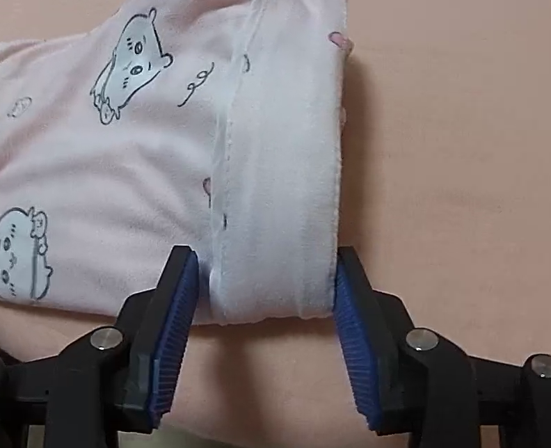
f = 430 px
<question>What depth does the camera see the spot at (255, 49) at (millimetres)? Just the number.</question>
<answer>124</answer>
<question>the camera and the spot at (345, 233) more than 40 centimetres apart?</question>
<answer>No</answer>
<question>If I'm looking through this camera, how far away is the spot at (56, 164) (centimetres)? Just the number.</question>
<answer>14.6</answer>
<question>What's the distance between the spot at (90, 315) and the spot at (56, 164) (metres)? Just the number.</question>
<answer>0.059</answer>
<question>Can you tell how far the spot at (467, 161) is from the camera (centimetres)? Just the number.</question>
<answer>16.2</answer>
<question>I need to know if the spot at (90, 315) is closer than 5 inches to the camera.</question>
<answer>No</answer>
